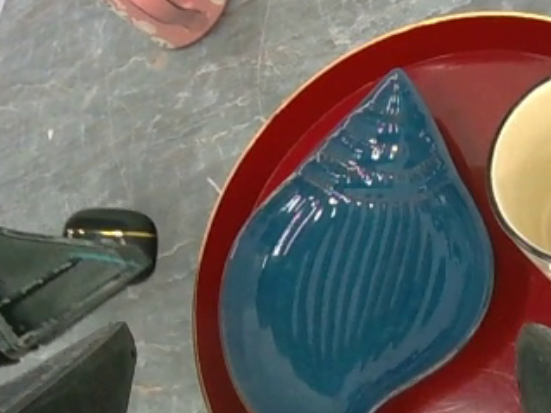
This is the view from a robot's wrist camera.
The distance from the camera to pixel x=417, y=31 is 40 cm.
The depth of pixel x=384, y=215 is 37 cm.
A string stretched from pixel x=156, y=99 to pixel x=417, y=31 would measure 23 cm.
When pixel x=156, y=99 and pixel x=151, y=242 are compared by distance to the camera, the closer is pixel x=151, y=242.
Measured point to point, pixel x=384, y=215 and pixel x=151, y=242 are 14 cm apart.
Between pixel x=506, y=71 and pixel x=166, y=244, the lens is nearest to pixel x=506, y=71.
